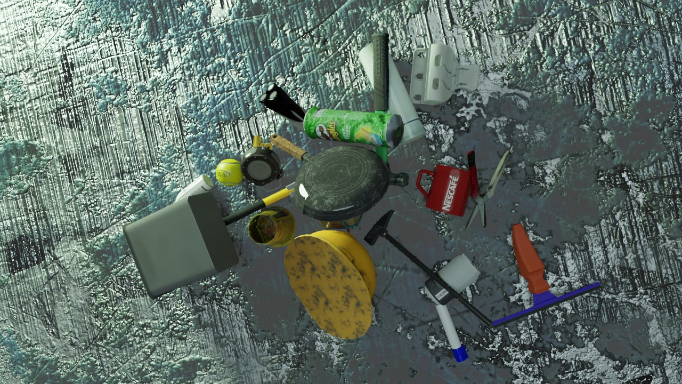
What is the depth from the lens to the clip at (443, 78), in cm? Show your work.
Opposite edges: (410, 74), (478, 74)
Physical size across the line of sight ~ 14.6 cm
Size in pixels = 478 - 410 = 68 px
Focal length ~ 490 px
Depth = focal length * physical size / size in pixels = 490 * 14.6 / 68 = 105.2 cm
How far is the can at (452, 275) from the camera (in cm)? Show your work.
Opposite edges: (429, 296), (472, 263)
Physical size across the line of sight ~ 12.0 cm
Size in pixels = sqrt((472 - 429)**2 + (296 - 263)**2) = 54 px
Depth = focal length * physical size / size in pixels = 490 * 12.0 / 54 = 108.9 cm
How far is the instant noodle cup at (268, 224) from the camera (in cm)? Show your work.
Opposite edges: (247, 226), (295, 226)
Physical size across the line of sight ~ 11.1 cm
Size in pixels = 295 - 247 = 48 px
Depth = focal length * physical size / size in pixels = 490 * 11.1 / 48 = 113.3 cm
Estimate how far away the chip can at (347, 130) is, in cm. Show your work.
Opposite edges: (303, 119), (403, 132)
Physical size across the line of sight ~ 21.5 cm
Size in pixels = sqrt((403 - 303)**2 + (132 - 119)**2) = 101 px
Depth = focal length * physical size / size in pixels = 490 * 21.5 / 101 = 104.3 cm
